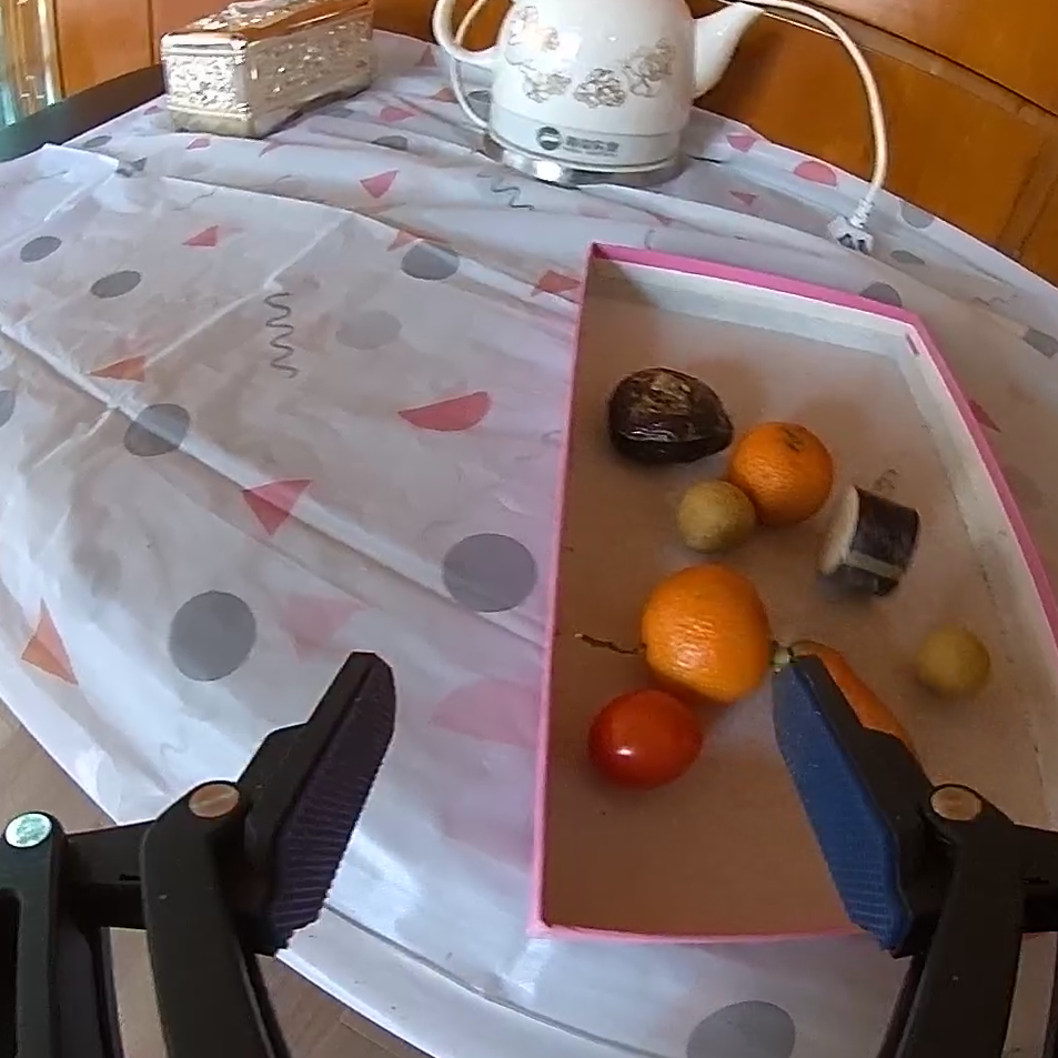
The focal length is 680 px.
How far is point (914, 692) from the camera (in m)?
0.211
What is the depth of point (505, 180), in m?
0.408
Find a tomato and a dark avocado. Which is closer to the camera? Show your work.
Tomato: at (644, 737), depth ≈ 16.4 cm
Dark avocado: at (668, 415), depth ≈ 25.0 cm
Comparison: 16.4 < 25.0
Closer: tomato
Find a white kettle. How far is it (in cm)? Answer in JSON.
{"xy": [587, 63], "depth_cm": 38.3}
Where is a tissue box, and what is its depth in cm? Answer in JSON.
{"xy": [265, 63], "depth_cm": 41.9}
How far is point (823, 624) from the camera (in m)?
0.226
